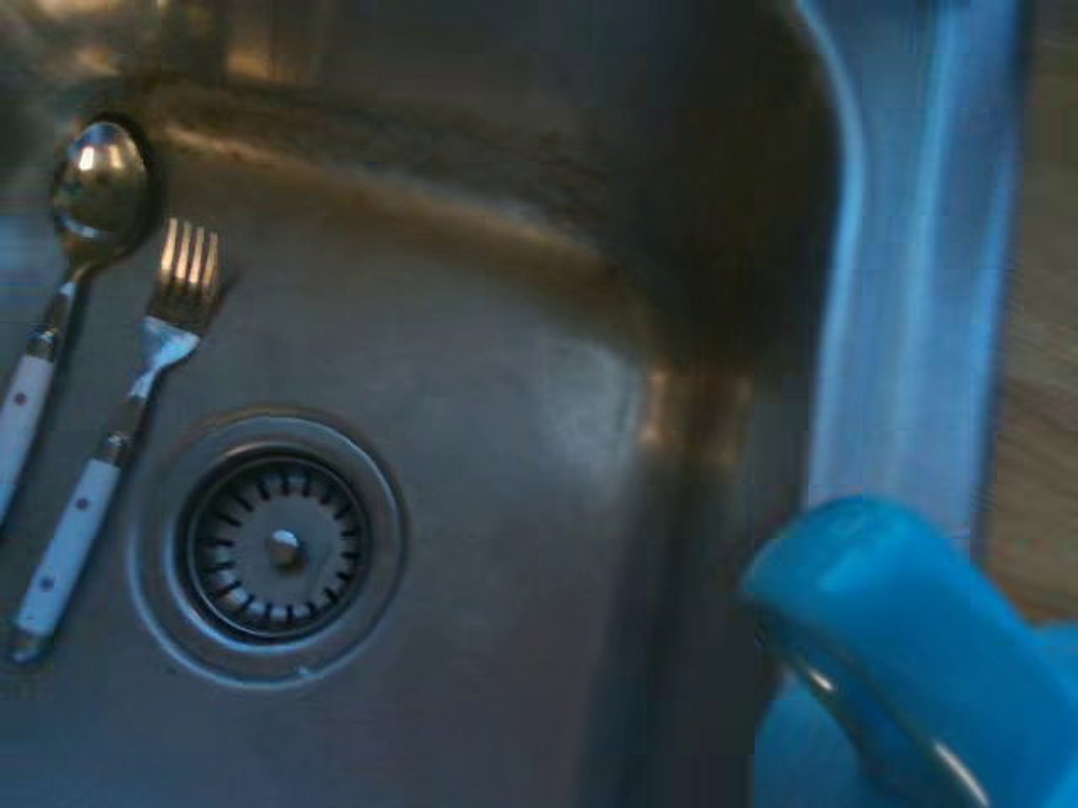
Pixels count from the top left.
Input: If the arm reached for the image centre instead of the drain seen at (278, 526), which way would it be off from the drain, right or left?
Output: right
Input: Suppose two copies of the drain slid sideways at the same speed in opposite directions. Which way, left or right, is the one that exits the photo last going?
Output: right
